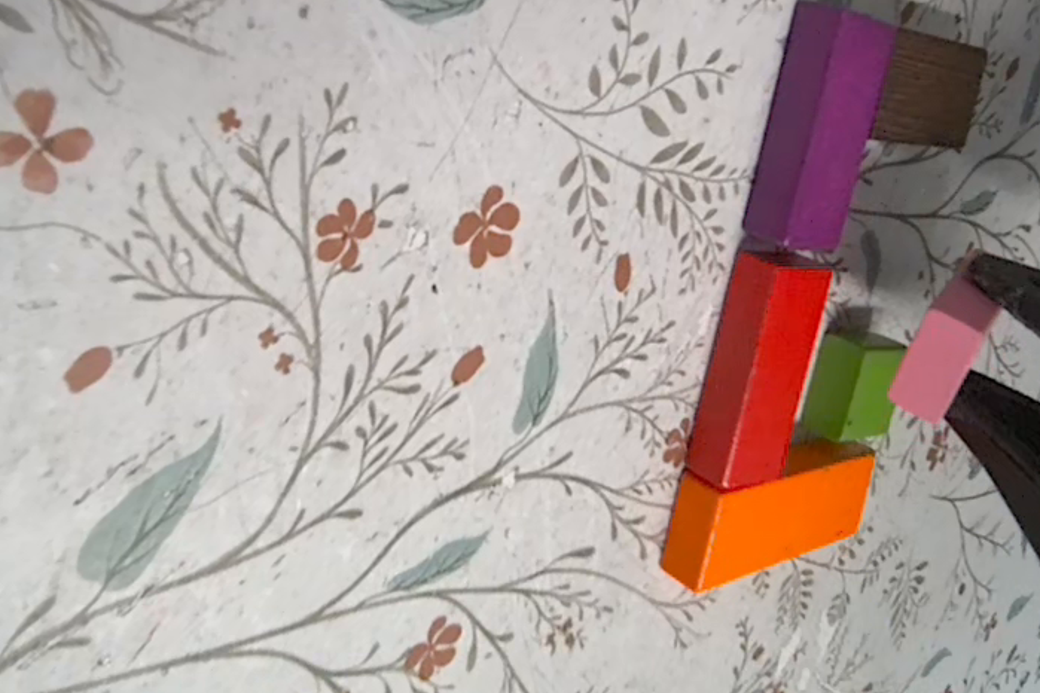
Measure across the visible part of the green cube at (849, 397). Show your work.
Physical size ≈ 3.3 cm
Edges: (840, 444), (862, 331)
Apparent size = √((862 − 840)² + (444 − 331)²) = 115 px
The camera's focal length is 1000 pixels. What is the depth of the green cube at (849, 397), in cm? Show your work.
Distance from the camera = focal length × physical size / apparent size = 1000 × 3.3 / 115 = 28.7 cm
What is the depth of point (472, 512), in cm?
22.7
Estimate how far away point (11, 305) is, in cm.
15.0
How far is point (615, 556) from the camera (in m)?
0.269
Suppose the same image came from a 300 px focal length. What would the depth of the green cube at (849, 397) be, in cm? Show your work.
Distance from the camera = focal length × physical size / apparent size = 300 × 3.3 / 115 = 8.6 cm
